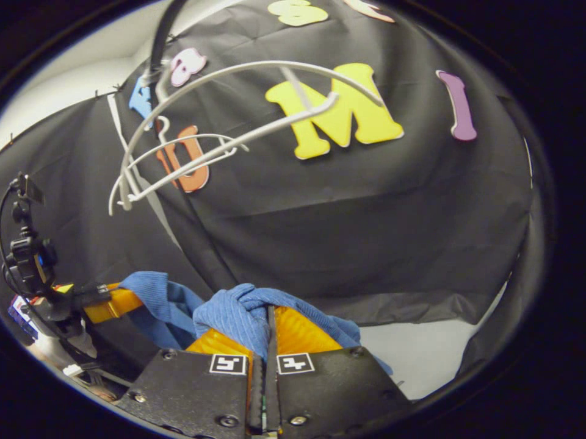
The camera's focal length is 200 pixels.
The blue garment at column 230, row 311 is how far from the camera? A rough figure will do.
~100mm
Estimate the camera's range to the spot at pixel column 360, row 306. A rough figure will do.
~813mm
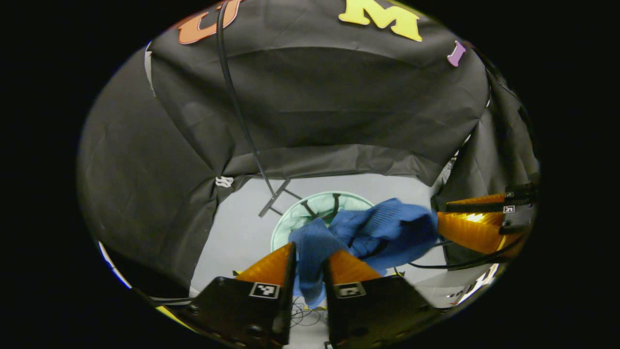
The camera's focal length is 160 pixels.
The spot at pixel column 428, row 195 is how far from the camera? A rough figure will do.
~809mm
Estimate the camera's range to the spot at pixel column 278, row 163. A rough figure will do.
~801mm
